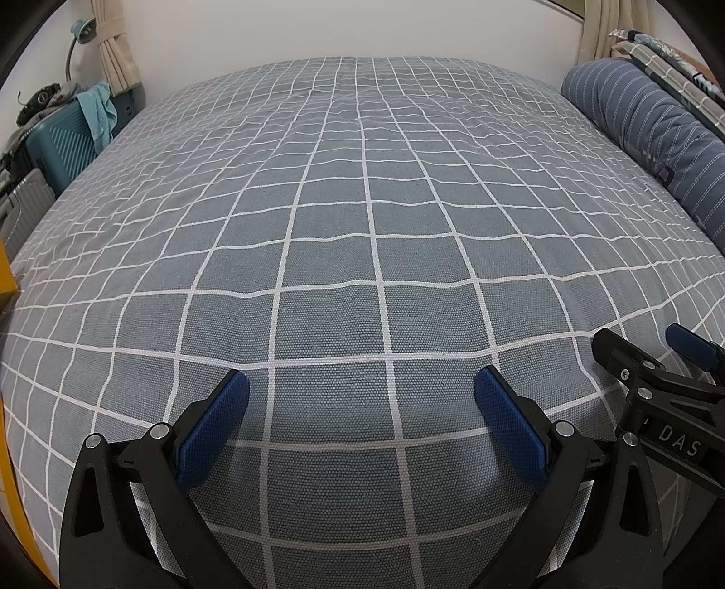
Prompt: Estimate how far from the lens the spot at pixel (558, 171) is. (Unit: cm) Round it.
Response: 25 cm.

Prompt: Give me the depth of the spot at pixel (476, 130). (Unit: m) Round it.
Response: 0.32 m.

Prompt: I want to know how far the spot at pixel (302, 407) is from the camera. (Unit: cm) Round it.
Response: 10 cm.

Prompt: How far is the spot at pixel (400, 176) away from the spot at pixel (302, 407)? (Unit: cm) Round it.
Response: 18 cm.

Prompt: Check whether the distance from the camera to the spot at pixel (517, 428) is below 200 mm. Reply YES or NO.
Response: YES.

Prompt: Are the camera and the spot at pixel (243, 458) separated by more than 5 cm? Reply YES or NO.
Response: YES.

